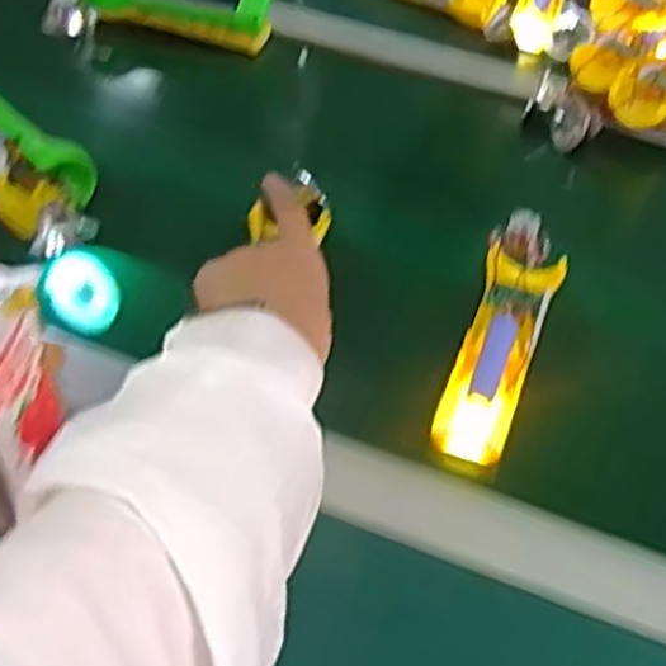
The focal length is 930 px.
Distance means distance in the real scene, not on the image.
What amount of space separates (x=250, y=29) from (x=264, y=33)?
0.014 metres

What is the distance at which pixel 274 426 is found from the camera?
0.364 meters

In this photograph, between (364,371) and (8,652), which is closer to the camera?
(8,652)

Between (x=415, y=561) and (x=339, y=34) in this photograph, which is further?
(x=339, y=34)

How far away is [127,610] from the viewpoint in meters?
0.273

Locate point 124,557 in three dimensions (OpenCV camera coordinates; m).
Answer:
(-0.060, 0.065, 0.284)

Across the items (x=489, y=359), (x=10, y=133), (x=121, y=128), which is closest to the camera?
(x=489, y=359)

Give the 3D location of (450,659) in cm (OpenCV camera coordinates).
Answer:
(6.1, 16.5, 48.3)

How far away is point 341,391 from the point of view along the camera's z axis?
4.864 ft

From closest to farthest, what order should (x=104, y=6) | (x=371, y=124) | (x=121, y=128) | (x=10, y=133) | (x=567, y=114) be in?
(x=10, y=133), (x=567, y=114), (x=104, y=6), (x=121, y=128), (x=371, y=124)

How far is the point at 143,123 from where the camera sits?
106.7cm

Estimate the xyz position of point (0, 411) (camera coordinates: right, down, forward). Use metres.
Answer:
(-0.147, 0.034, 0.435)

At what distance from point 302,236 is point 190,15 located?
401 mm

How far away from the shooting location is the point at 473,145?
52.53 inches

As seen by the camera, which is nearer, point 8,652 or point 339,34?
point 8,652

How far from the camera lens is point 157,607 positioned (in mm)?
284

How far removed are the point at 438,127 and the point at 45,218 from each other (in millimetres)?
829

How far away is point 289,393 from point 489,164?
1.023 meters

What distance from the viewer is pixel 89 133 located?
1.065 m

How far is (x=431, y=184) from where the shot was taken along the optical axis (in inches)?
54.20

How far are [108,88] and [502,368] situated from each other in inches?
26.36

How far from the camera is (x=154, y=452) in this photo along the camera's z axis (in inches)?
12.63

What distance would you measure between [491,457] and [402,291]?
3.022ft
